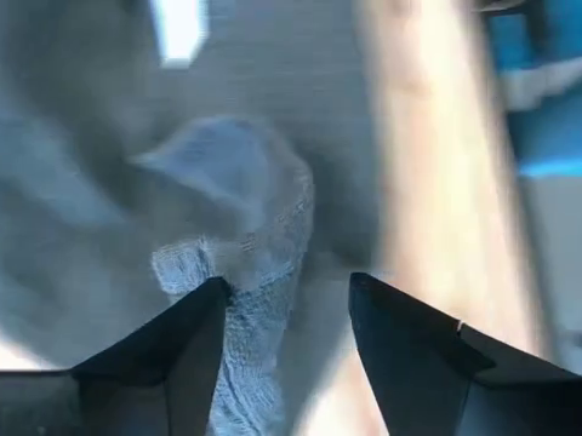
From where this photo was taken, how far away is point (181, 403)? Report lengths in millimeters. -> 60 millimeters
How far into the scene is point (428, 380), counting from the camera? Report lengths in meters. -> 0.070 meters
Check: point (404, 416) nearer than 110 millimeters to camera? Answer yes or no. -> yes
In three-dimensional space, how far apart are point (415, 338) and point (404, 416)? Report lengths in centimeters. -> 1.8 centimeters
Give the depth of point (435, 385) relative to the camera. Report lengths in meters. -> 0.068 meters
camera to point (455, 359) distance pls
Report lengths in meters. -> 0.064 meters
